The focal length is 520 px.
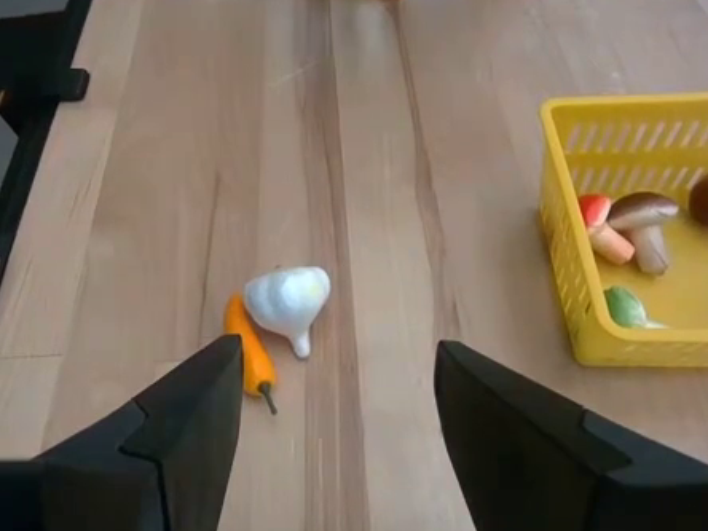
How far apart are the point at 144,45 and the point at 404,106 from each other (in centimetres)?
19.0

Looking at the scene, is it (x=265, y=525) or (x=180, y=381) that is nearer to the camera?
(x=180, y=381)

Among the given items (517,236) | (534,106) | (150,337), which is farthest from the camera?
(534,106)

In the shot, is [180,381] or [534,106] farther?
[534,106]

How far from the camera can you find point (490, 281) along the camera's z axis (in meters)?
0.254

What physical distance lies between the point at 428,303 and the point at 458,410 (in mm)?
152

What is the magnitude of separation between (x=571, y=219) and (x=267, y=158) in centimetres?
16.6

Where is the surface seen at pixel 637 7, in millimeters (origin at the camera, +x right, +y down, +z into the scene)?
(181, -167, 357)

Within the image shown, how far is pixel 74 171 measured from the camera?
11.49 inches

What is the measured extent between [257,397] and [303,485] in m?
0.042

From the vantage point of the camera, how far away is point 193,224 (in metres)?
0.272

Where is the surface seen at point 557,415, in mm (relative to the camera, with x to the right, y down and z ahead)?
(28, 21, 77)

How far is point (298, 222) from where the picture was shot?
272mm

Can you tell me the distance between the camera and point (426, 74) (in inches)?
12.94

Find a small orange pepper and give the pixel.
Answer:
[251, 350]

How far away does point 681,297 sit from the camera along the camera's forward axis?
245mm

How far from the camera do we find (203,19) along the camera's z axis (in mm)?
365

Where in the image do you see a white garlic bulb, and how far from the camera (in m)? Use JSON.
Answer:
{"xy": [286, 303], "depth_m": 0.213}

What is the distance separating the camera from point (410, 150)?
29.7 cm
